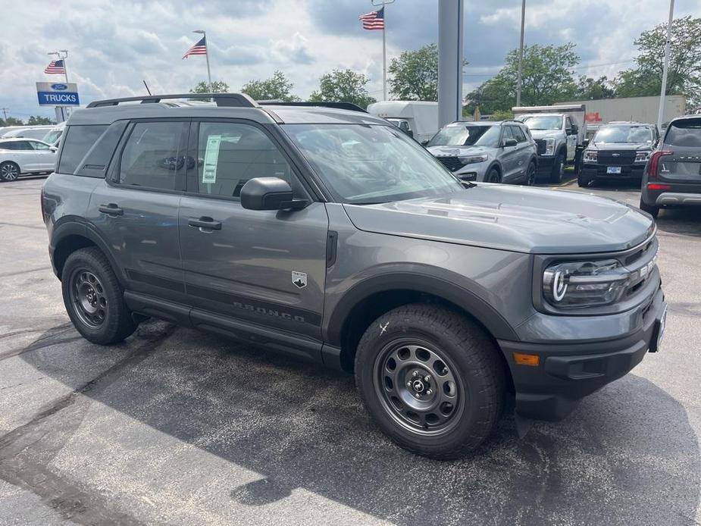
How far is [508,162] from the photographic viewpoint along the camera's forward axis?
11.1 metres

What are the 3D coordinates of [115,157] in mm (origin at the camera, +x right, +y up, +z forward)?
(-1812, 815, 4254)

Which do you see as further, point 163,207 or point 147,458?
point 163,207

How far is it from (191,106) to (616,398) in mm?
3472

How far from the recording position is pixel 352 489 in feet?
8.86

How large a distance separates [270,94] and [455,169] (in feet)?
156

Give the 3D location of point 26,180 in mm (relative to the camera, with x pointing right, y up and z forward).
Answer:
(-12993, 3294, 22094)

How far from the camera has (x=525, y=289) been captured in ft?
8.14

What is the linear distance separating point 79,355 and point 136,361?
55 cm

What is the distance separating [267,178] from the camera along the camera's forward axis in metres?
3.04

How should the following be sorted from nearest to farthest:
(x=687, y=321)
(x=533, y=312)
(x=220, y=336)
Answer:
(x=533, y=312), (x=220, y=336), (x=687, y=321)

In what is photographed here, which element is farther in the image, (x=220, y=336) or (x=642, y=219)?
(x=220, y=336)

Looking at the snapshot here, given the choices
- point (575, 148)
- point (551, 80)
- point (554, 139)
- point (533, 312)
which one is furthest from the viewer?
point (551, 80)

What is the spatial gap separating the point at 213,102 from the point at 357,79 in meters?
49.9

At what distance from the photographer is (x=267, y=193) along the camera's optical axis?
2.95 m

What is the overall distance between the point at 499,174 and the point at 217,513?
9.27m

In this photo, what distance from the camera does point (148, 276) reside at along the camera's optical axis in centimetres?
402

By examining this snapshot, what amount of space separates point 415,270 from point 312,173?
92 centimetres

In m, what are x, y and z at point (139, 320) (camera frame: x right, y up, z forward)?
(-1.74, -0.48, 4.54)

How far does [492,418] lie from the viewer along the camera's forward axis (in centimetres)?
268

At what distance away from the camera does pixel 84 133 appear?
4551 millimetres

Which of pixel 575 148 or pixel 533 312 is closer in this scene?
pixel 533 312

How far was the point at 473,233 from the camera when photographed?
265cm
